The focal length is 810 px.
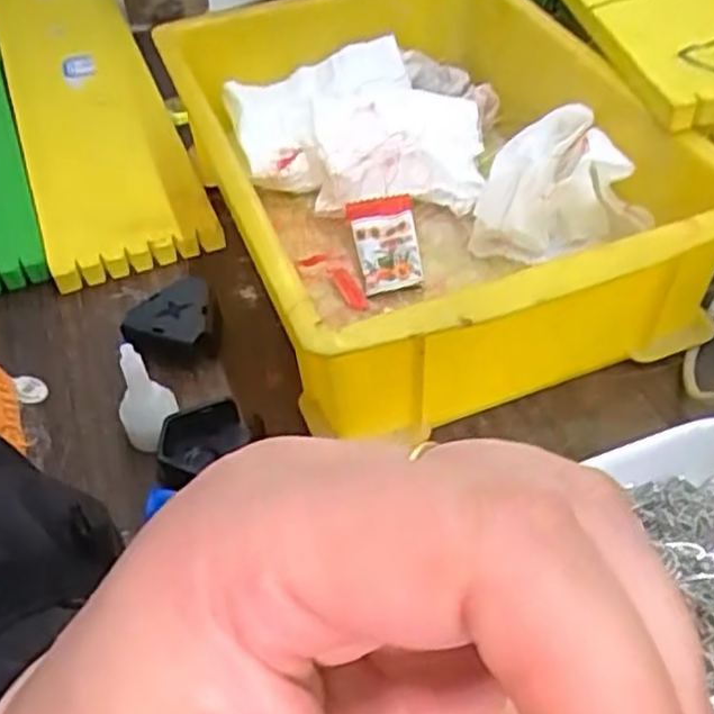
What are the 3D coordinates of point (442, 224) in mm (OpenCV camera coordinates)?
(42, -65, 395)

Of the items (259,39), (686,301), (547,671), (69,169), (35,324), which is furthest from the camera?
(69,169)

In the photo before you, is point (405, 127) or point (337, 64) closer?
point (405, 127)

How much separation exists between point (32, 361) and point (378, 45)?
248mm

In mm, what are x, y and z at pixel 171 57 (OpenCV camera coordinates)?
(-90, -145, 394)

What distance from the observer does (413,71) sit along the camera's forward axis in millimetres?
443

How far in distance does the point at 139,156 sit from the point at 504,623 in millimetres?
549

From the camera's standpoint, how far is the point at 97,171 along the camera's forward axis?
2.059ft

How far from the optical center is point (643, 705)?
0.273 ft

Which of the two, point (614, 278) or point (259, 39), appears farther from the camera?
point (259, 39)

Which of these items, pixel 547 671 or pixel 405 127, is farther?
pixel 405 127

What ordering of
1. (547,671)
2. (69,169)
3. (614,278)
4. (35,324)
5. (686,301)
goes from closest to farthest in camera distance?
(547,671), (614,278), (686,301), (35,324), (69,169)

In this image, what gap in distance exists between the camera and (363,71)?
17.46 inches

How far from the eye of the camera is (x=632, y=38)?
35.2 centimetres

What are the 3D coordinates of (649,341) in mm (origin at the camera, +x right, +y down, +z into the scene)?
(118, -6, 322)

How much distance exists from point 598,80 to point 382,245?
0.12m

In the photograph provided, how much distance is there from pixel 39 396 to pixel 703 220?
26.8cm

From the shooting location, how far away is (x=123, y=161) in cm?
60.4

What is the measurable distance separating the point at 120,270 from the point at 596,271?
229 mm

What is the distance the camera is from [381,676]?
0.14 m

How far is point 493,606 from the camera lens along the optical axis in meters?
0.09

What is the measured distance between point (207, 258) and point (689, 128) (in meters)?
0.23

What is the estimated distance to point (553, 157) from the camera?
35.9 centimetres
